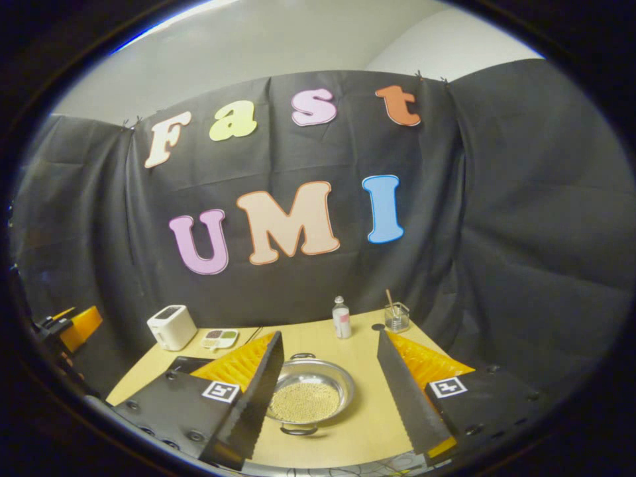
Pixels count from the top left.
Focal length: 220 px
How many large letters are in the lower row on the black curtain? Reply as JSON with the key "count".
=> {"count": 3}
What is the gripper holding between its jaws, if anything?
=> Nothing; its jaws are open
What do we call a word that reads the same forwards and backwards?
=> A word that reads the same in both directions is called a palindrome.
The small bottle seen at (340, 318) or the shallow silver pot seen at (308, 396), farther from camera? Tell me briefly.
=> I think the small bottle.
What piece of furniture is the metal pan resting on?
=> The metal pan is resting on a light wooden table.
